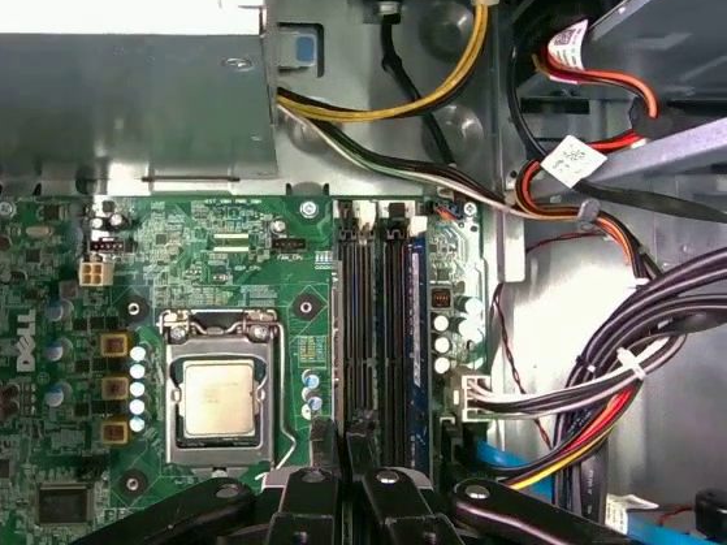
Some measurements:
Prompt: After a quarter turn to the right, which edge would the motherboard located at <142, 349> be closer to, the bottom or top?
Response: top

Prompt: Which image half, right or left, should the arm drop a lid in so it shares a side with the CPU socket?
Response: left

